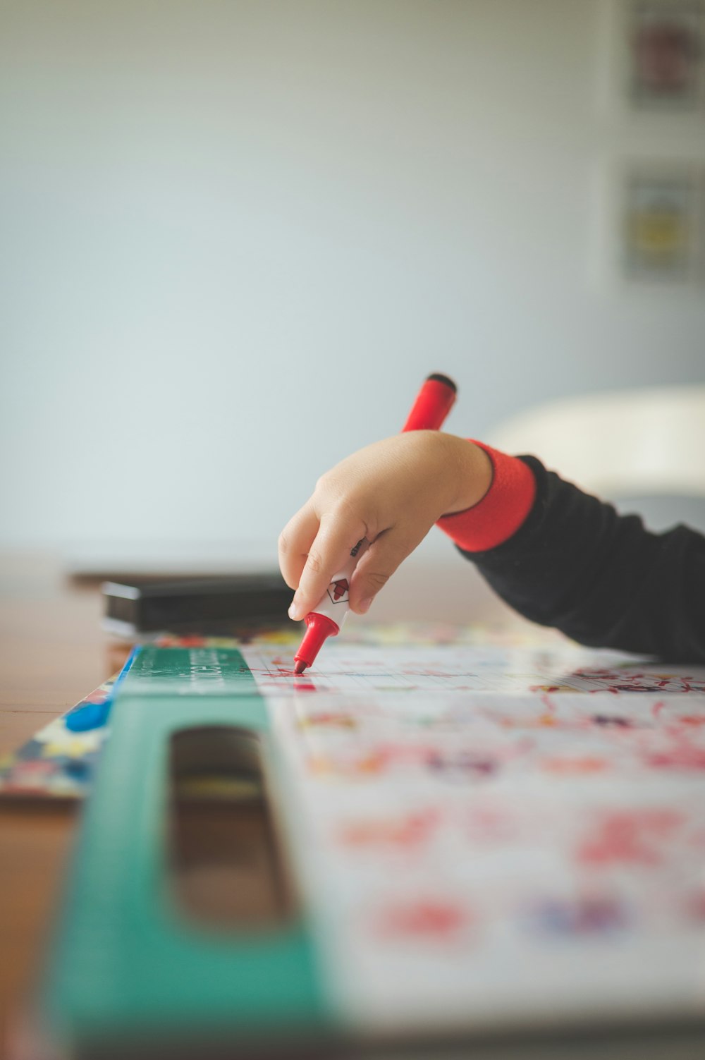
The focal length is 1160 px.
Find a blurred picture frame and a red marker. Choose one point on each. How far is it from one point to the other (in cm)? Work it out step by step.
Blurred picture frame: pixel (662, 223), depth ~ 158.7 cm
Red marker: pixel (338, 586), depth ~ 48.4 cm
Difference in the image plane ~ 61.8 cm
Depth difference = 158.7 - 48.4 = 110.3 cm
Straight-line distance = sqrt(difference in the image plane**2 + depth difference**2) = sqrt(61.8**2 + 110.3**2) = 126.4 cm
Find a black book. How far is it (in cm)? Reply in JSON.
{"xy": [194, 603], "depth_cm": 59.5}
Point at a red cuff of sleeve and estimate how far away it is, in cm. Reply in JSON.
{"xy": [494, 506], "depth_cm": 55.2}
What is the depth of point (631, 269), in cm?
160.8
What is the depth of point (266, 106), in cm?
152.7
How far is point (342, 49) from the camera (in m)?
1.52
